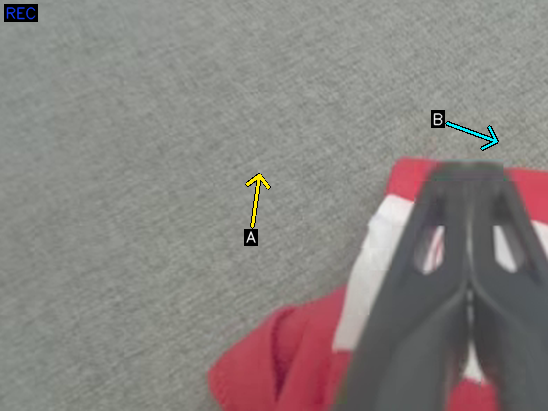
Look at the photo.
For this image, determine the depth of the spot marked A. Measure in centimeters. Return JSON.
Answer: {"result_cm": 18.1}
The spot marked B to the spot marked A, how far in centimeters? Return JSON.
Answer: {"result_cm": 6.2}
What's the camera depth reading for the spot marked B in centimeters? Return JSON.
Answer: {"result_cm": 17.7}
